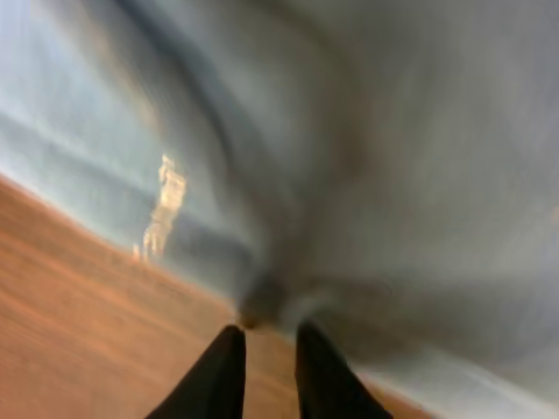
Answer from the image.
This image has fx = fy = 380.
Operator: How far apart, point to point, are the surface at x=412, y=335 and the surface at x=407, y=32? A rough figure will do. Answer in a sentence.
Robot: The distance of the surface at x=412, y=335 from the surface at x=407, y=32 is about 7 cm.
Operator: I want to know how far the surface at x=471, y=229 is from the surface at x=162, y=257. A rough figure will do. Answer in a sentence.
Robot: distance from the surface at x=471, y=229 to the surface at x=162, y=257 is roughly 7 cm
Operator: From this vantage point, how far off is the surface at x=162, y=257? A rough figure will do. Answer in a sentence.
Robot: The surface at x=162, y=257 is at a depth of 10 cm.
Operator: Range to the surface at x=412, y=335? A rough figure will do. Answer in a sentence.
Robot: The surface at x=412, y=335 has a depth from the camera of 10 cm.
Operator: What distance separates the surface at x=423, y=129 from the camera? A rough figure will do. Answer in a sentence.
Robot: Relative to the camera, the surface at x=423, y=129 sits at a depth of 8 cm.
